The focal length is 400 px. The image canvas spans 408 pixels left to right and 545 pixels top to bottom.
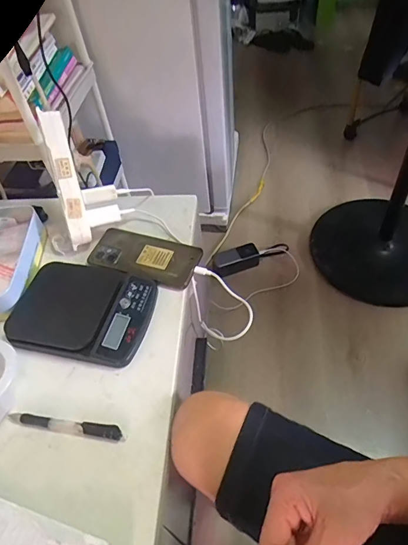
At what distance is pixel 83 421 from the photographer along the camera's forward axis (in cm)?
45.6

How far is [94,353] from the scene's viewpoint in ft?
1.618

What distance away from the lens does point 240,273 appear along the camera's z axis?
3.822ft

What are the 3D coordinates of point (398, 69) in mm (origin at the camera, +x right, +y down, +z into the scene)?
(639, -666, 1309)

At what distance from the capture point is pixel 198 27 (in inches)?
33.13

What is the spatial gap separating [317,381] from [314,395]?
0.032 m

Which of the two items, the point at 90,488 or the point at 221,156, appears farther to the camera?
the point at 221,156

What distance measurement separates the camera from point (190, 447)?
40.8cm

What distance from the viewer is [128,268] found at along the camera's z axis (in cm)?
59.2

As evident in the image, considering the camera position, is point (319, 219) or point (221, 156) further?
point (319, 219)

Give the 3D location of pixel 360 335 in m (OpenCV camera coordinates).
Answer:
(0.375, 0.152, 0.959)

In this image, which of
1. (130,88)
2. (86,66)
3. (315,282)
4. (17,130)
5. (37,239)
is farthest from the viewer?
(315,282)

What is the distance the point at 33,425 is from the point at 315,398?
644 mm

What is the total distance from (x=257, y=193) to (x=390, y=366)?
0.708 metres

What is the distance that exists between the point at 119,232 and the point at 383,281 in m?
0.815

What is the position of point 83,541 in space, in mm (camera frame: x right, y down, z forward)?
(-112, 250, 372)

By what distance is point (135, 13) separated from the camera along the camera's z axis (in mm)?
864

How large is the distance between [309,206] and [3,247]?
1.001 m

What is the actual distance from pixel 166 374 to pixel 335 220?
2.873 ft

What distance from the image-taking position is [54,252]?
2.077 feet

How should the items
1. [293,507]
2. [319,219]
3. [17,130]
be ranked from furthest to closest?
[319,219] → [17,130] → [293,507]

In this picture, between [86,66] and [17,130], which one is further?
[86,66]

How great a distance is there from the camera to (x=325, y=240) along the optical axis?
1165 mm
